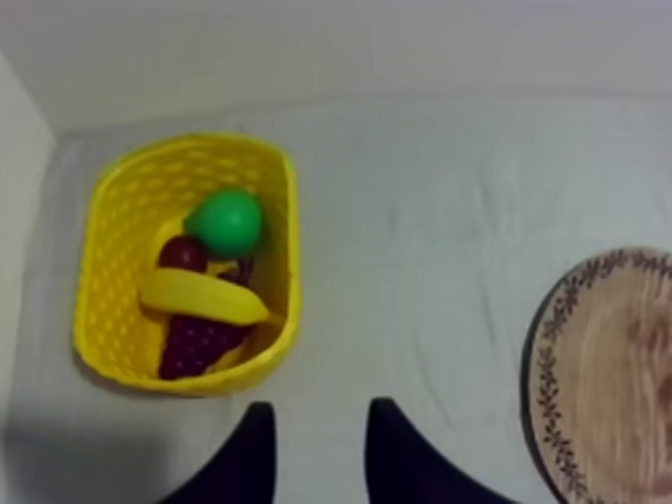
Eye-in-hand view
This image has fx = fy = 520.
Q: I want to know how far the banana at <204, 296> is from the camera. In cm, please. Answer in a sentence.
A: I'd say 44 cm.
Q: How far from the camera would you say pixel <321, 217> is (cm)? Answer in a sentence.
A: The camera is 56 cm from pixel <321, 217>.
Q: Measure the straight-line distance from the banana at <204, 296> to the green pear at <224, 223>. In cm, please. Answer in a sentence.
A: I get 8 cm.
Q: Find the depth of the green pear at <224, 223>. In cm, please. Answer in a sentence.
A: It's 48 cm away.
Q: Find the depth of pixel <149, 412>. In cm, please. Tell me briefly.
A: 47 cm, roughly.
